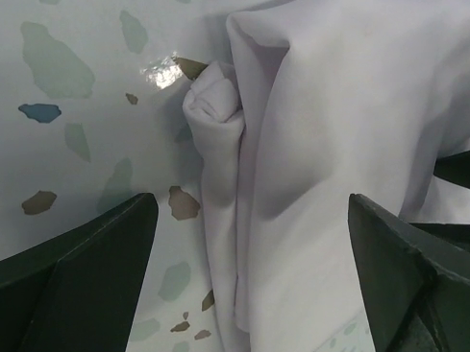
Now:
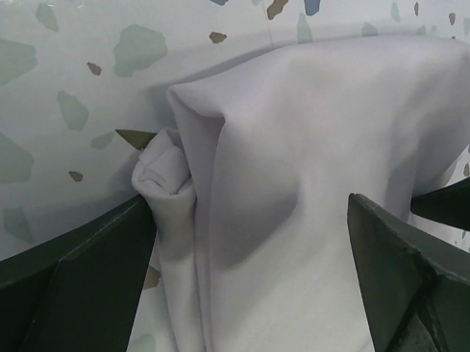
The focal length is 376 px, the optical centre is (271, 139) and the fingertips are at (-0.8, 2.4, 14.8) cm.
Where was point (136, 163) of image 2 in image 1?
[187, 91]
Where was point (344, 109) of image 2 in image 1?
[387, 57]
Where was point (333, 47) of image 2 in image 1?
out of view
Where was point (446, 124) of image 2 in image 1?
out of view
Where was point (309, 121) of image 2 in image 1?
[355, 64]
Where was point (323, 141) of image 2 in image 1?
[365, 87]
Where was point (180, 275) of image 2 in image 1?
[220, 210]
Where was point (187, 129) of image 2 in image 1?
[243, 60]
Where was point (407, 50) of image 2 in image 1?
[452, 5]
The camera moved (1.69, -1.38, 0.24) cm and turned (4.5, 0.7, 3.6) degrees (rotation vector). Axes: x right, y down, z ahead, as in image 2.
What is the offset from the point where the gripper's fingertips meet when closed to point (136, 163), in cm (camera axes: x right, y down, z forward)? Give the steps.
In image 1: (187, 91)
Lens distortion: small
Without the rotation = (187, 91) rotated by (-4.5, -0.7, -3.6) degrees = (181, 126)
Disparity in x = 181 − 136 = 45 px
Pixels from centre = 181 − 271 = -90 px
Depth = (focal length × move right − pixels from centre × move ahead) / disparity = (376 × 1.69 − (-90) × 0.24) / 45 = (635.44 − (-21.6)) / 45 = 657.04 / 45 = 14.6 cm
Right of the camera = (x − centre x) × depth / focal length = (136 − 271) × 14.6 / 376 = -5.2 cm
Down from the camera = (y − centre y) × depth / focal length = (163 − 139) × 14.6 / 376 = 0.9 cm
From the fingertips = (right, down, depth) − fingertips = (-5.2, 0.9, 14.6) − (-0.8, 2.4, 14.8) = (-4.4, -1.5, -0.2) cm
Between the fingers? maybe
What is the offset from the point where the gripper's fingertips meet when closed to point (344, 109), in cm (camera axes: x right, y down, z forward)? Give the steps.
In image 1: (387, 57)
Lens distortion: small
Without the rotation = (387, 57) rotated by (-4.5, -0.7, -3.6) degrees = (376, 81)
Disparity in x = 376 − 344 = 32 px
Pixels from centre = 376 − 271 = 105 px
Depth = (focal length × move right − pixels from centre × move ahead) / disparity = (376 × 1.69 − 105 × 0.24) / 32 = (635.44 − 25.2) / 32 = 610.24 / 32 = 19.1 cm
Right of the camera = (x − centre x) × depth / focal length = (344 − 271) × 19.1 / 376 = 3.7 cm
Down from the camera = (y − centre y) × depth / focal length = (109 − 139) × 19.1 / 376 = -1.5 cm
From the fingertips = (right, down, depth) − fingertips = (3.7, -1.5, 19.1) − (-0.8, 2.4, 14.8) = (4.5, -3.9, 4.3) cm
Between the fingers? no
